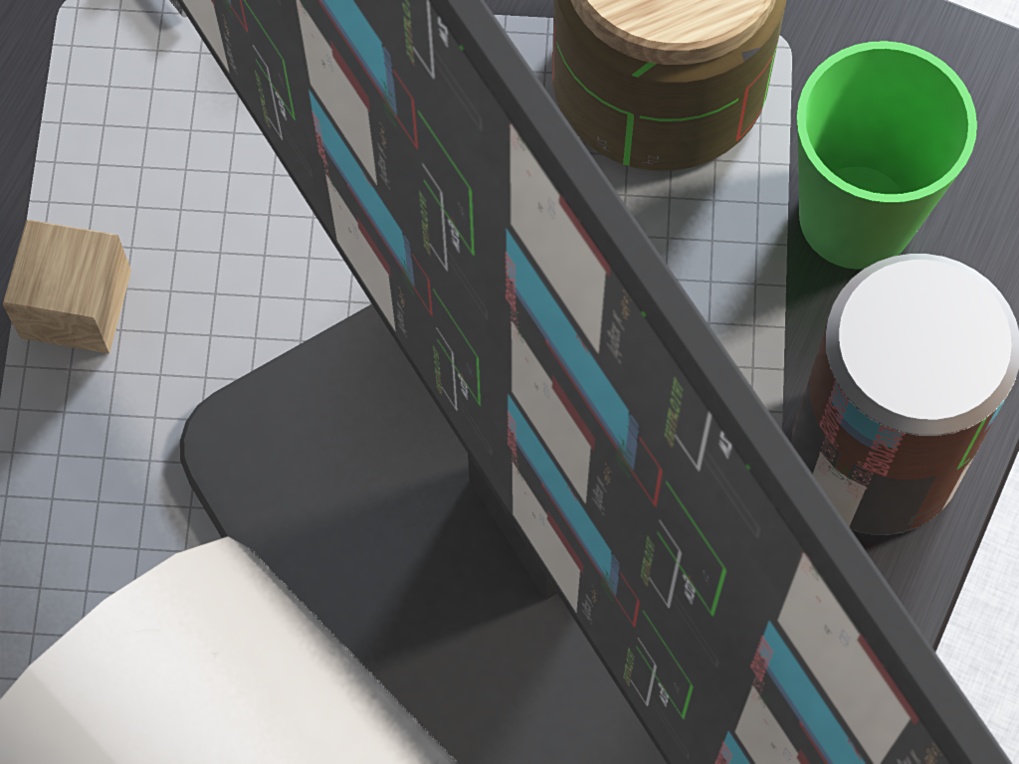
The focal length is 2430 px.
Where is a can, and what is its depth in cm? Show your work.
Position in the image: (905, 389)
Edges: (818, 349), (984, 438)
Size in pixels = sqrt((984 - 818)^2 + (438 - 349)^2) = 188 px
Real size ≈ 6.6 cm
Depth = focal length * real size / size in pixels = 2430 * 6.6 / 188 = 85.3 cm
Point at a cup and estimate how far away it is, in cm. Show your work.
Position in the image: (878, 146)
Edges: (800, 99), (939, 200)
Size in pixels = sqrt((939 - 800)^2 + (200 - 99)^2) = 172 px
Real size ≈ 6.3 cm
Depth = focal length * real size / size in pixels = 2430 * 6.3 / 172 = 89.0 cm
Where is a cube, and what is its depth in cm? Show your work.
Position in the image: (68, 286)
Edges: (56, 343), (77, 228)
Size in pixels = sqrt((77 - 56)^2 + (343 - 228)^2) = 117 px
Real size ≈ 4.7 cm
Depth = focal length * real size / size in pixels = 2430 * 4.7 / 117 = 97.6 cm
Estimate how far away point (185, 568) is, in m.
0.552
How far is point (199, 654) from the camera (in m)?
0.539
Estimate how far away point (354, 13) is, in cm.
62.4
